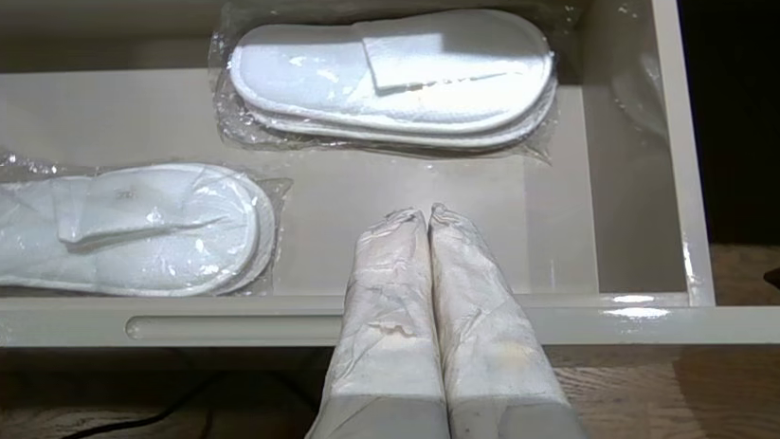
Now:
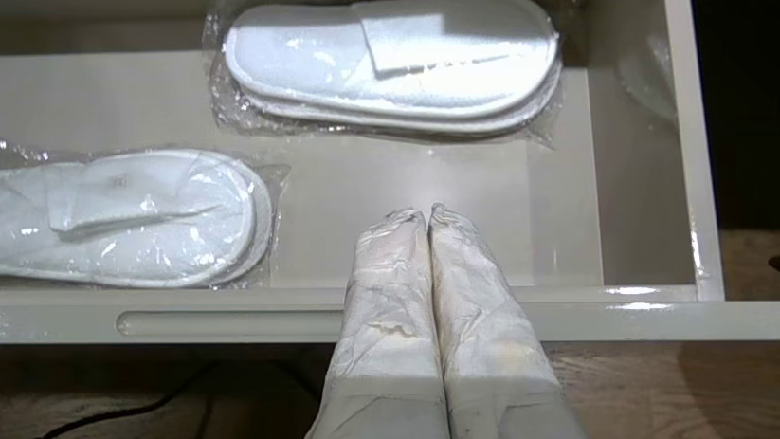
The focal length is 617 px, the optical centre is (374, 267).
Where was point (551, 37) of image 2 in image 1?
[546, 55]
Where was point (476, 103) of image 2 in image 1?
[474, 119]
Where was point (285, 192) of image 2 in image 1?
[288, 205]
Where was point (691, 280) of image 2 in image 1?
[683, 287]
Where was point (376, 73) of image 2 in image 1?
[377, 90]
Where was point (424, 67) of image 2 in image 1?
[423, 84]
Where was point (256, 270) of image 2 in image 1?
[259, 281]
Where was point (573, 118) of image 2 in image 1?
[568, 133]
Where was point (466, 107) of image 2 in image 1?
[465, 123]
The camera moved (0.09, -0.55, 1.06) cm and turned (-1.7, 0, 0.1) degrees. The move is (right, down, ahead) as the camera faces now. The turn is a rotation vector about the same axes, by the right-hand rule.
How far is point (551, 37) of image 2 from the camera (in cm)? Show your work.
Match in image 1: (546, 55)
Lens distortion: small
Corrected for the turn = (546, 55) rotated by (1.7, 0, -0.1) degrees = (547, 34)
Disparity in x = 547 − 551 = -4 px, too small to triangulate
Depth ≈ 48.6 cm
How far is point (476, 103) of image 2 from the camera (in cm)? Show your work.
Match in image 1: (474, 119)
Lens distortion: small
Corrected for the turn = (474, 119) rotated by (1.7, 0, -0.1) degrees = (474, 99)
Disparity in y = 99 − 103 = -4 px, too small to triangulate
Depth ≈ 49.0 cm
